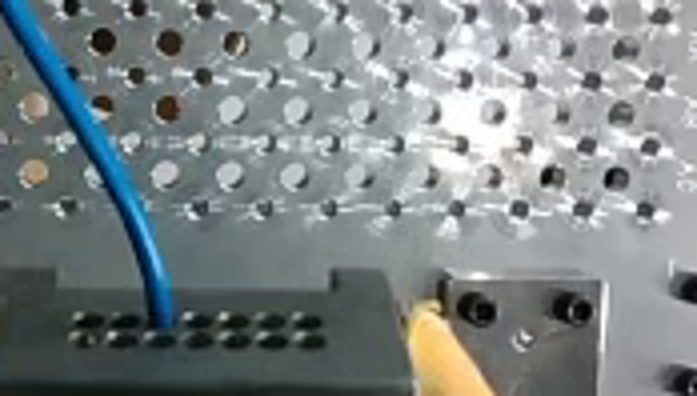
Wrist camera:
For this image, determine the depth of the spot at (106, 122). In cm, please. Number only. 35.4
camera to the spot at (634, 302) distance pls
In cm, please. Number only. 39.9
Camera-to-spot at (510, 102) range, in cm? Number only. 38.0
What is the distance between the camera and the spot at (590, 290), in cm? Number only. 38.9
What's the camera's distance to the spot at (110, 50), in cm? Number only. 35.6
